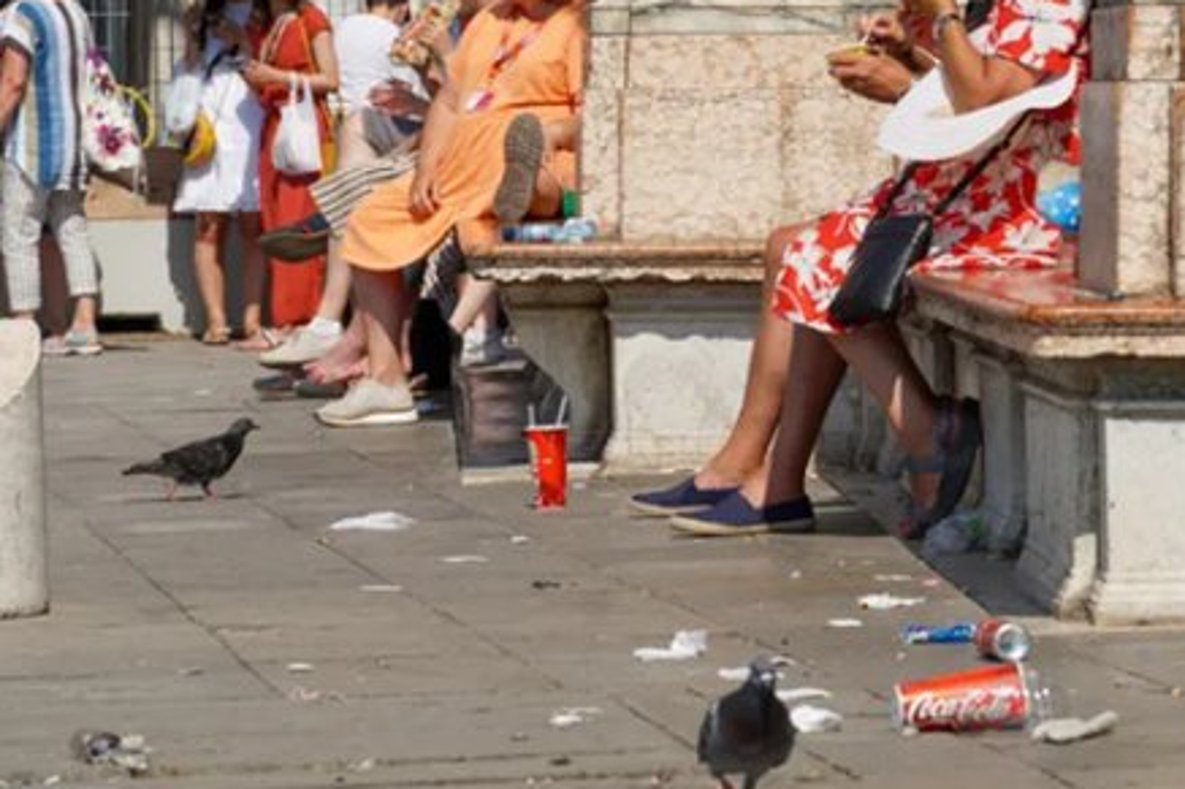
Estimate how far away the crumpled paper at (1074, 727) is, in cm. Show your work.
Edges: (1030, 735), (1117, 722)
True size ≈ 16.2 cm
Size in pixels = √((1117 − 1030)² + (735 − 722)²) = 88 px
Focal length ≈ 4380 px
Depth = focal length × true size / size in pixels = 4380 × 16.2 / 88 = 806.3 cm
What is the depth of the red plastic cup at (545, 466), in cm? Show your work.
Edges: (546, 424), (548, 508)
True size ≈ 23.7 cm
Size in pixels = √((548 − 546)² + (508 − 424)²) = 84 px
Depth = focal length × true size / size in pixels = 4380 × 23.7 / 84 = 1235.8 cm
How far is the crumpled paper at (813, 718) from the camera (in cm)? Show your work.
Edges: (792, 721), (841, 716)
True size ≈ 9.4 cm
Size in pixels = √((841 − 792)² + (721 − 716)²) = 49 px
Depth = focal length × true size / size in pixels = 4380 × 9.4 / 49 = 840.2 cm
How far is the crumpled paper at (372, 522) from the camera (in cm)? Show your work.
Edges: (332, 522), (414, 521)
True size ≈ 22.5 cm
Size in pixels = √((414 − 332)² + (522 − 521)²) = 82 px
Depth = focal length × true size / size in pixels = 4380 × 22.5 / 82 = 1201.8 cm
